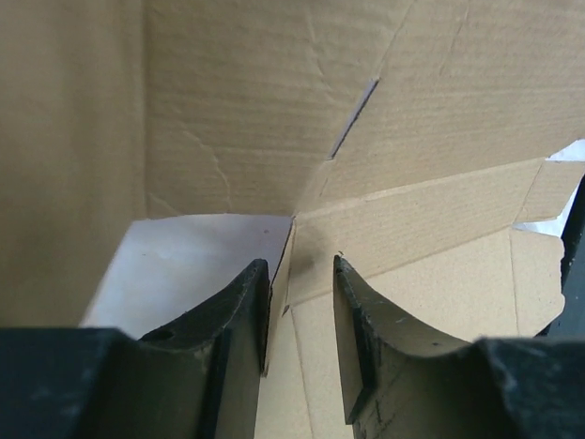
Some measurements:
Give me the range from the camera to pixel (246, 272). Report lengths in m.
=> 0.126 meters or so.
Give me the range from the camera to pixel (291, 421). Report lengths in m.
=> 0.172 meters or so.
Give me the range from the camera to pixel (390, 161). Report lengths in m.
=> 0.148 meters or so.
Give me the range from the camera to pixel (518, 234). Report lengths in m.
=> 0.248 meters or so.
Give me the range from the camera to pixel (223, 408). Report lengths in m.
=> 0.061 meters or so.
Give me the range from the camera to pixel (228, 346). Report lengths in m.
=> 0.064 meters or so.
